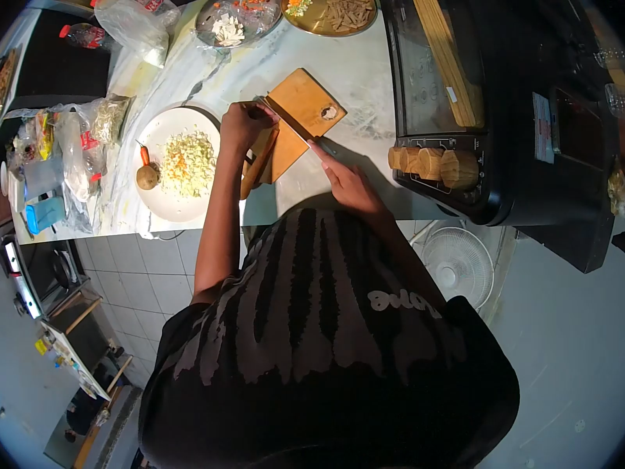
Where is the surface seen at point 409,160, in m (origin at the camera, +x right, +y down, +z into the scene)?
(0.139, -0.107, 0.314)

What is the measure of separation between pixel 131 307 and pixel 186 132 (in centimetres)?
224.7

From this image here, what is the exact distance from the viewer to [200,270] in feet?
1.18

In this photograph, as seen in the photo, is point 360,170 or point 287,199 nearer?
point 360,170

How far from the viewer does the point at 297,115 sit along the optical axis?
421mm

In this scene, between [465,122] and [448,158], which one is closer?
[465,122]

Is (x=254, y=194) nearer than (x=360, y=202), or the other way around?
(x=360, y=202)

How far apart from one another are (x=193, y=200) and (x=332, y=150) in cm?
31.8

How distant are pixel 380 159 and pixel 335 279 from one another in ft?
0.99

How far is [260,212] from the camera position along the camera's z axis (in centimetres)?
50.3

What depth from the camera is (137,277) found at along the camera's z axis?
1680mm

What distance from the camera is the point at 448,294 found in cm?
112.7

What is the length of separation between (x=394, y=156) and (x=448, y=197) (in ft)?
0.49

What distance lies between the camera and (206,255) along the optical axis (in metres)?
0.36

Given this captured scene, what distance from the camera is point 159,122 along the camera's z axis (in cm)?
41.4

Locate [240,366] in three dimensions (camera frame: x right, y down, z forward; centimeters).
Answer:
(-5.8, 10.7, 16.9)

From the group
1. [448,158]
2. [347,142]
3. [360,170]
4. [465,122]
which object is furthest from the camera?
[347,142]

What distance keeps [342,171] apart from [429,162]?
0.568 feet

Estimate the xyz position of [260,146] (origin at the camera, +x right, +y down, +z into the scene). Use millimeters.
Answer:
(-99, -168, 430)

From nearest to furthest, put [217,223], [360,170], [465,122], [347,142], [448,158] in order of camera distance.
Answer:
[465,122], [448,158], [217,223], [360,170], [347,142]

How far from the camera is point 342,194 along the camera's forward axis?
40.0 centimetres

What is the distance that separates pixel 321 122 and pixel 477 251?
104.8 centimetres

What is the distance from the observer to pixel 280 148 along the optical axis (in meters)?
0.45
